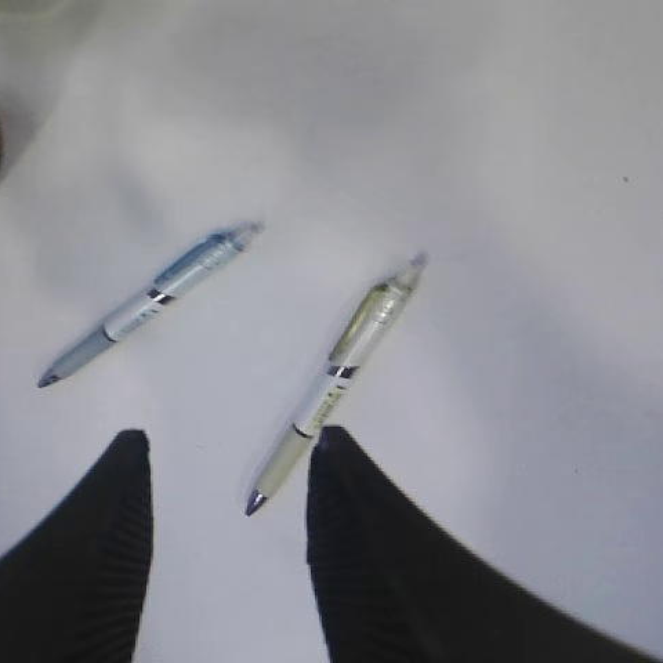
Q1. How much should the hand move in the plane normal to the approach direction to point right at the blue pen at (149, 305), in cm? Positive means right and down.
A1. (-3.5, 6.8)

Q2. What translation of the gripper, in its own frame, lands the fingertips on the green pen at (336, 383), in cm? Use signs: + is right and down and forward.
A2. (5.3, 8.8, 16.7)

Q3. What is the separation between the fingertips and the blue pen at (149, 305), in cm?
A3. 22.3

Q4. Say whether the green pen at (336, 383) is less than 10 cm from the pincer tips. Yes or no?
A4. No

